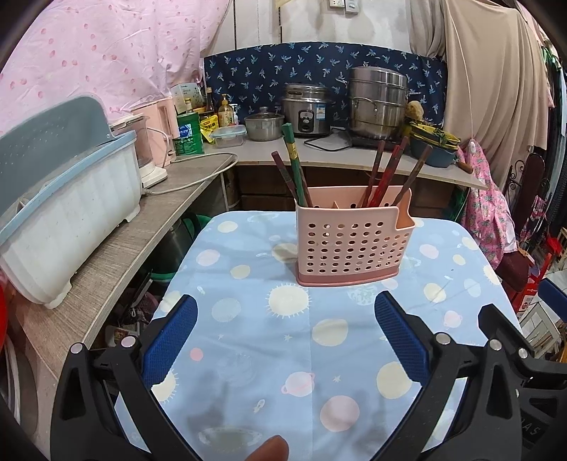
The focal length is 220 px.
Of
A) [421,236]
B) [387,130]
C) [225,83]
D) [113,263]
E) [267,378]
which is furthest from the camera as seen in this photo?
[225,83]

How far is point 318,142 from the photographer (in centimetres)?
90.5

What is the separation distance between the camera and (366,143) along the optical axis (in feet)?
2.742

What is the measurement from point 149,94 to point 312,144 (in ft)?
2.492

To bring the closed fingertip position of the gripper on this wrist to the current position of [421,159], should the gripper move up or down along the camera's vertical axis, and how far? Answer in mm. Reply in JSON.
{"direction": "up", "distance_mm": 123}

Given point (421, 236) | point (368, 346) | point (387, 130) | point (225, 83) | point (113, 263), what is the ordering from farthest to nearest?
point (225, 83), point (387, 130), point (421, 236), point (113, 263), point (368, 346)

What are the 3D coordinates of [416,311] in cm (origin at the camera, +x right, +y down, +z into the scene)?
(20.9, 12.9, 28.0)

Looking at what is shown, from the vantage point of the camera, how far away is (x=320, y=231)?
28.4 cm

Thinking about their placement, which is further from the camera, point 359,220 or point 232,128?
point 232,128

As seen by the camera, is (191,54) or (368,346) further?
(191,54)

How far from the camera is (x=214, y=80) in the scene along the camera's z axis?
1.054 metres

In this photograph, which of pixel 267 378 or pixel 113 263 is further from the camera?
pixel 113 263

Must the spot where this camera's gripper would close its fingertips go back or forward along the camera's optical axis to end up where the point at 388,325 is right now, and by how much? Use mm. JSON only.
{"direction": "back", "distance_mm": 39}

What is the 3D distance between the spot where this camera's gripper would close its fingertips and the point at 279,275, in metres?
0.241

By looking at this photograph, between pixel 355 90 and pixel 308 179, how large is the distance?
1.492ft

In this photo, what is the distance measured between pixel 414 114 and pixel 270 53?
829 millimetres

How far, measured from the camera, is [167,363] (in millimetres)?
71

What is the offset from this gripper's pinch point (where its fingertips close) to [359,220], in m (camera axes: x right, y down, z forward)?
(0.098, -0.047, 0.139)

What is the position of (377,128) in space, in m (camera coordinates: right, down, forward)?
(0.397, -0.434, 0.798)

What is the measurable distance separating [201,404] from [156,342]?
219mm

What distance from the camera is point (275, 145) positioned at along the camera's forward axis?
871mm

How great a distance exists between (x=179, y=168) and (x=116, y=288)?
0.489 metres

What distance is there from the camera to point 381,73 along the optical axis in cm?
64.3

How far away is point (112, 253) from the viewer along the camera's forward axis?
32.1cm

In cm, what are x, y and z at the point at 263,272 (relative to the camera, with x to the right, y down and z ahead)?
(-3.5, 7.3, 37.3)

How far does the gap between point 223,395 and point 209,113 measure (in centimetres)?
114.6

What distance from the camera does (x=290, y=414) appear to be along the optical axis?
187mm
